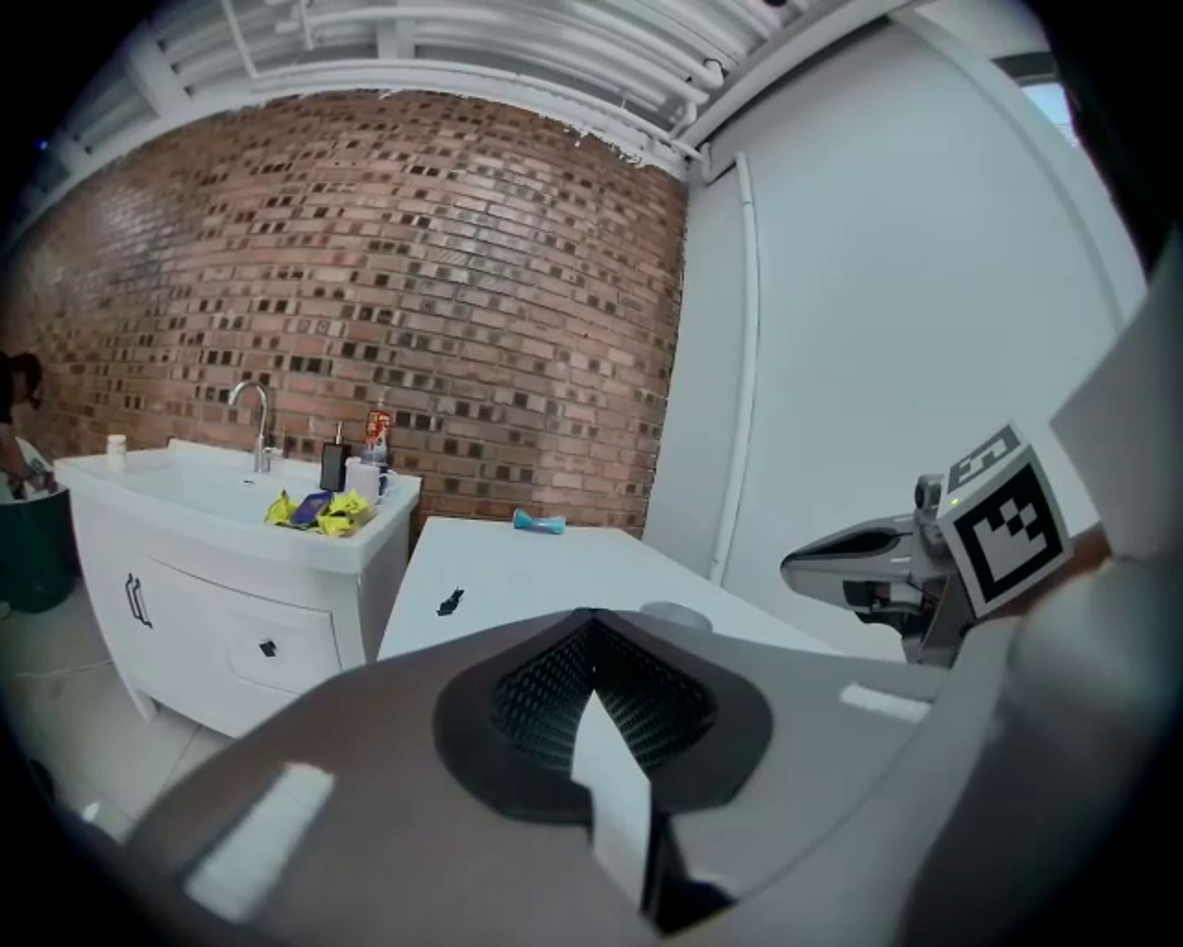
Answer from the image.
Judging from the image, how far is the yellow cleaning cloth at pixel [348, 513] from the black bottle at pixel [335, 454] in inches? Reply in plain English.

About 13.3 inches apart.

